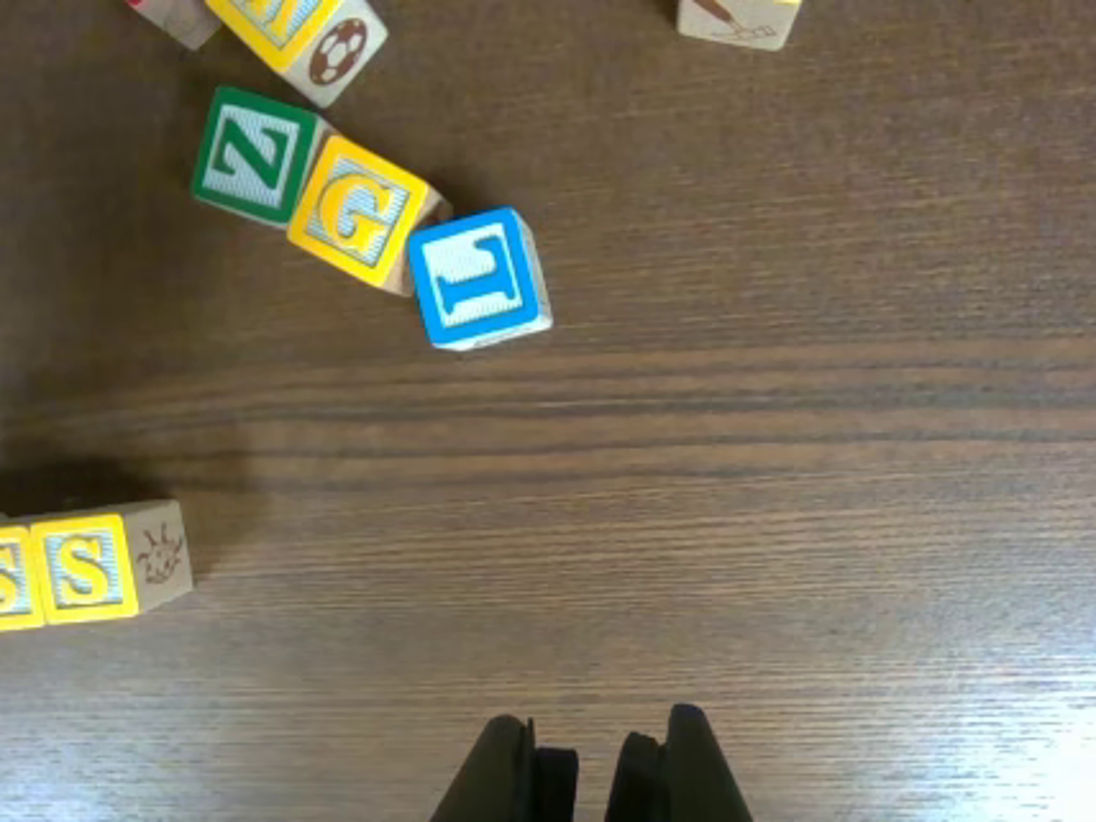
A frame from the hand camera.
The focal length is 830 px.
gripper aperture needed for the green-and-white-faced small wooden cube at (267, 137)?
My estimate is 3.1 centimetres.

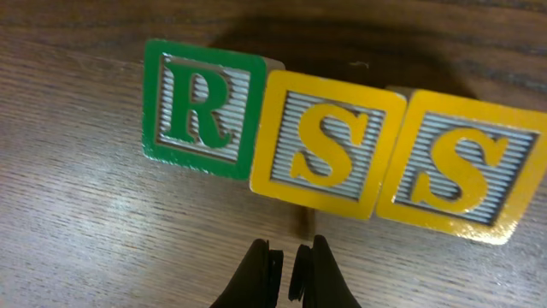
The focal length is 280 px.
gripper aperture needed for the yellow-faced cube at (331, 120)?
My estimate is 3.1 centimetres.

